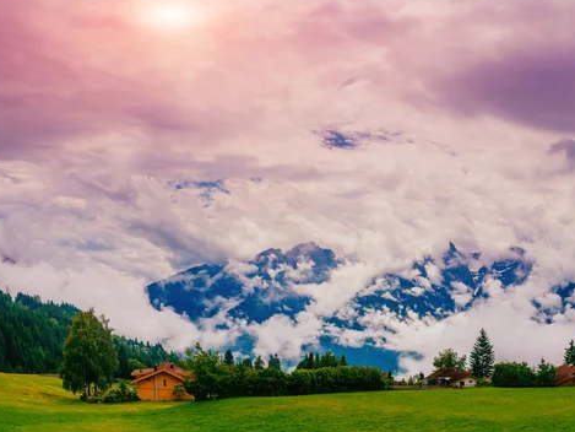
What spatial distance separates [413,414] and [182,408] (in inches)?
1168

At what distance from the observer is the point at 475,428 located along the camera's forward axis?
54.8m

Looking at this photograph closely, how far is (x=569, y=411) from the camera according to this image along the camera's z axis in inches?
2366

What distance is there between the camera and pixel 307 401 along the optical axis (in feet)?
254

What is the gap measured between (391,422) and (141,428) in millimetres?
25272

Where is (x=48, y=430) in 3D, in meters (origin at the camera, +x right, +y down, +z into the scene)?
(-21.36, 19.19, 54.10)

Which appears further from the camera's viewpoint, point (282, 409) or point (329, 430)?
point (282, 409)

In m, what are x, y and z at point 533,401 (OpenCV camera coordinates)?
(31.21, 23.56, 74.09)

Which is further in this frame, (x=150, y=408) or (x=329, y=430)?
(x=150, y=408)

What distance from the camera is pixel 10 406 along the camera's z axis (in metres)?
64.2

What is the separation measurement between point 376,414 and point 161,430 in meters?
23.3

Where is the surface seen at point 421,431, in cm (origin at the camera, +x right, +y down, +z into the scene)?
(1254, 2021, 5523)

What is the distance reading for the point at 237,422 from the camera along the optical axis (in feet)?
208

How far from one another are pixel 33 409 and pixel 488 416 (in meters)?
49.2

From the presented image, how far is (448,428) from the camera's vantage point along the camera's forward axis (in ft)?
182

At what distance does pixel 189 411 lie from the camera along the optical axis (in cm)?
7240

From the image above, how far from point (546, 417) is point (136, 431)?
40179mm

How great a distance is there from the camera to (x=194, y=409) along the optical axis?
74381 millimetres

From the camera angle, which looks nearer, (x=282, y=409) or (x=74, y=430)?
(x=74, y=430)

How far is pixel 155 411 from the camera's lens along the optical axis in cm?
7376

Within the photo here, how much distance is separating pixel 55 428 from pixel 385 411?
34704mm
